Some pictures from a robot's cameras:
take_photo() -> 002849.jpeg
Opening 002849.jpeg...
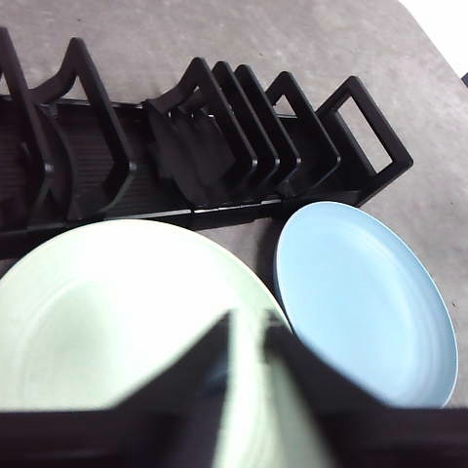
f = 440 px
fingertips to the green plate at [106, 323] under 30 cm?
yes
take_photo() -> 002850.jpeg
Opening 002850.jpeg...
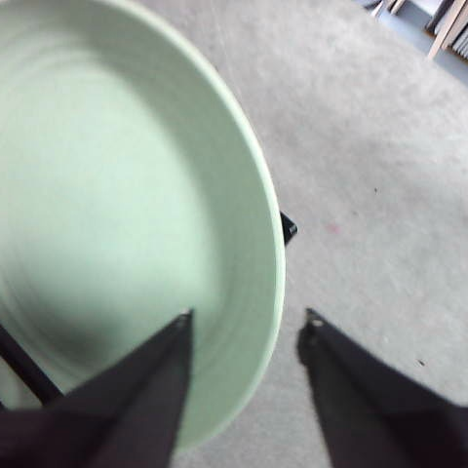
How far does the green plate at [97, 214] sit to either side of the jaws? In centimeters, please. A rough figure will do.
left by 7 cm
